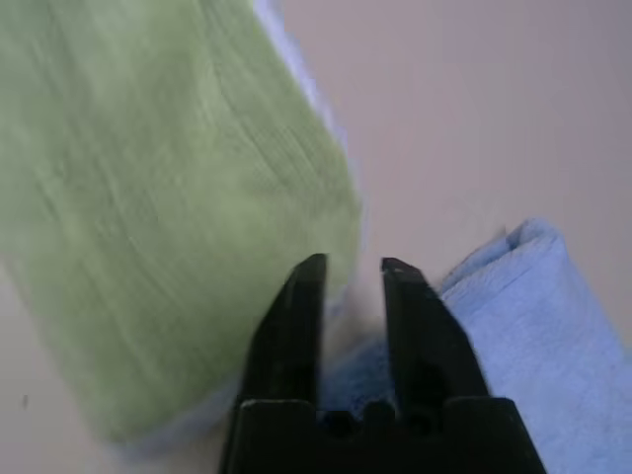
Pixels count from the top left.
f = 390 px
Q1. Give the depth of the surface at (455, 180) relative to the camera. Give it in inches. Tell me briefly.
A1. The depth of the surface at (455, 180) is 9 inches.

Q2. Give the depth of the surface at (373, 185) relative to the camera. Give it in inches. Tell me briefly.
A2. The depth of the surface at (373, 185) is 8 inches.

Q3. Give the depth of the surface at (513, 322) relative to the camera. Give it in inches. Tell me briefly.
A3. The depth of the surface at (513, 322) is 7 inches.

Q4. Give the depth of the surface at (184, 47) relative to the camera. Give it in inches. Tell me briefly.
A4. The depth of the surface at (184, 47) is 6 inches.

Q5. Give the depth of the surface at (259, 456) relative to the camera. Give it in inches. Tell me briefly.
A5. The depth of the surface at (259, 456) is 2 inches.

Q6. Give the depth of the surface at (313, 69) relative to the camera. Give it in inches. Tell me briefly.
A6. The depth of the surface at (313, 69) is 8 inches.

